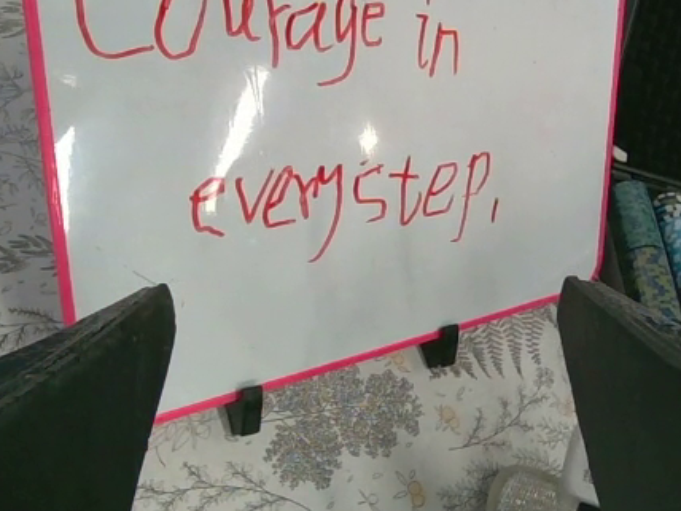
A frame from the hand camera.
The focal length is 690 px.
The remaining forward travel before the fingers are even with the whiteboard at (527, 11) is 329 mm.
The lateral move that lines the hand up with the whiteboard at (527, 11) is 107 mm to the right.
